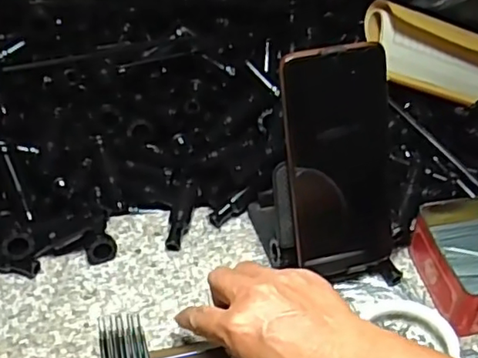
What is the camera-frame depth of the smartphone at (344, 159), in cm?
44.5
